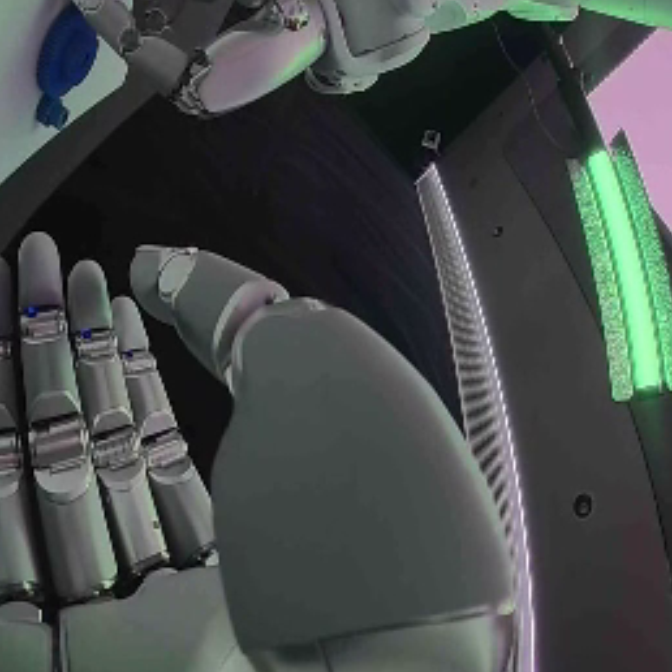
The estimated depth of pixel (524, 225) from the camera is 2.19 m.
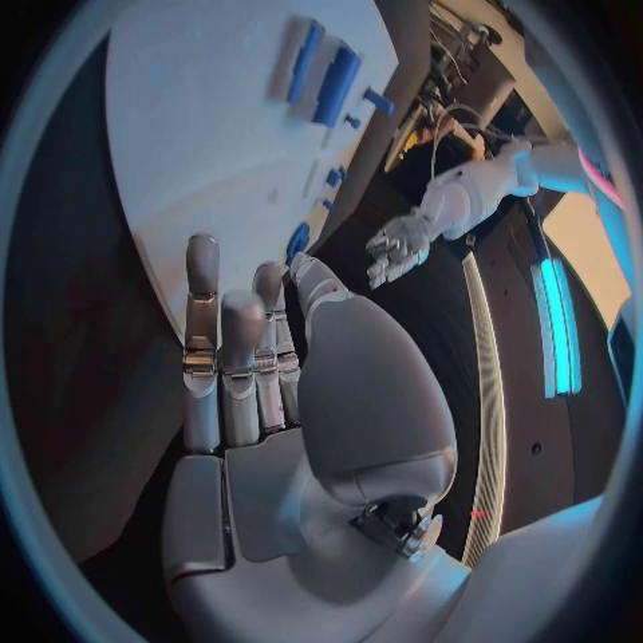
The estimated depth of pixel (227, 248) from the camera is 0.16 m.
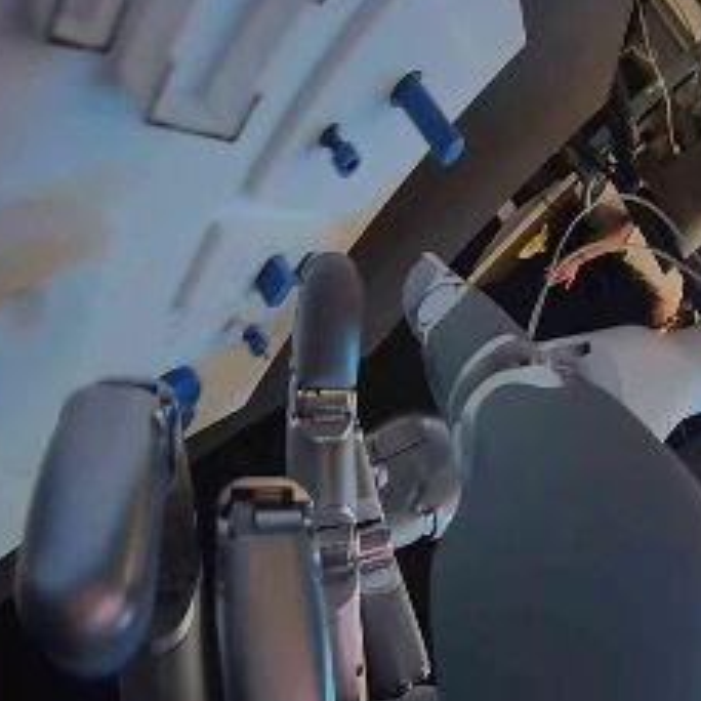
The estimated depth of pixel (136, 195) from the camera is 0.15 m.
